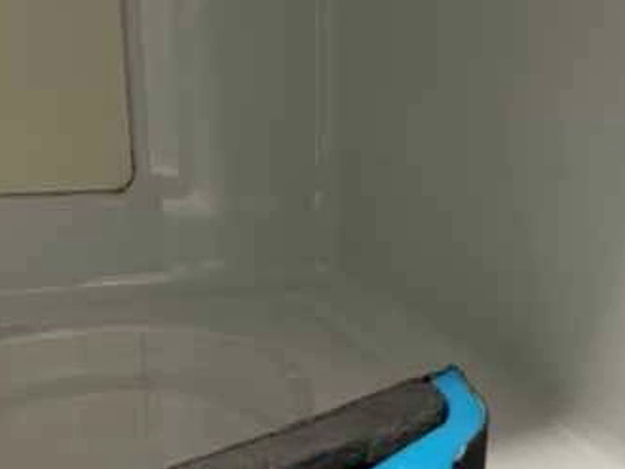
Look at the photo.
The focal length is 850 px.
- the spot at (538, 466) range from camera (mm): 203
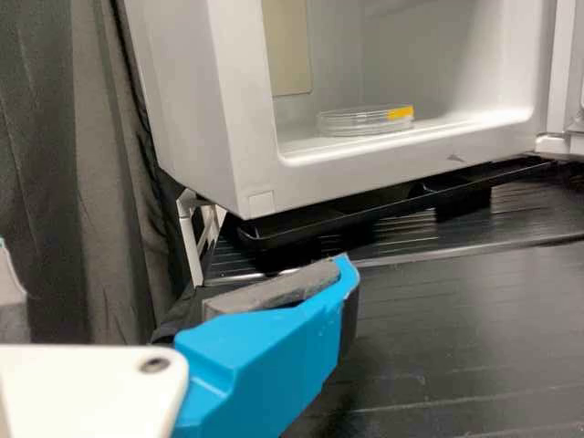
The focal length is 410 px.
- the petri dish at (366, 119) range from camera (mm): 405
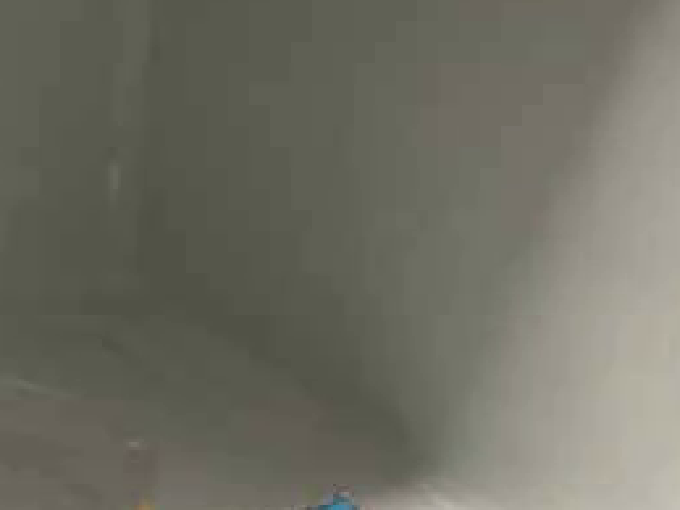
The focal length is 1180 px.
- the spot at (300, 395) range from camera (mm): 340
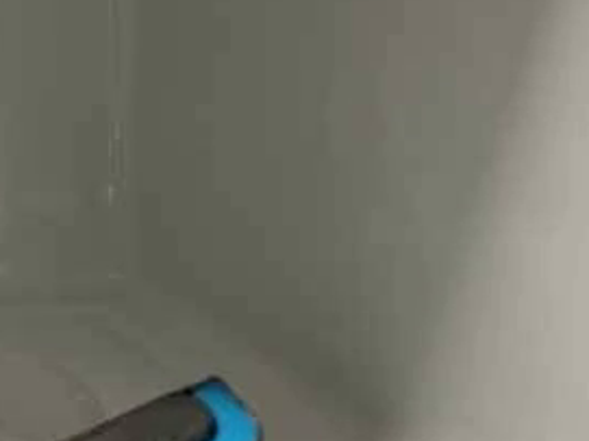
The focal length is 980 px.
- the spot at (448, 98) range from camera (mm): 220
